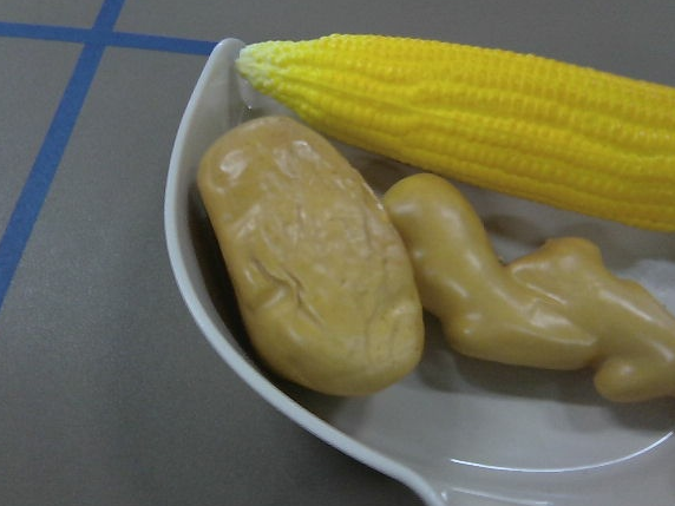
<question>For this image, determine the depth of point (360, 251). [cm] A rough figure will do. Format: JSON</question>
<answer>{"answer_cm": 15}</answer>
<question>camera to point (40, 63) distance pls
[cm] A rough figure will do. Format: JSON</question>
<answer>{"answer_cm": 25}</answer>
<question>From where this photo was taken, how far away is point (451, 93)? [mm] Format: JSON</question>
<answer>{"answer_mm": 177}</answer>
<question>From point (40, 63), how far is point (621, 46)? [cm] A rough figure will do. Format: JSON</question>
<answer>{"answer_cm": 29}</answer>
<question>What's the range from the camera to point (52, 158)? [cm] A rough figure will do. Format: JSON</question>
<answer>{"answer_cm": 23}</answer>
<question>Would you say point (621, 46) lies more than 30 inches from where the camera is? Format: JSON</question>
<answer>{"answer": false}</answer>
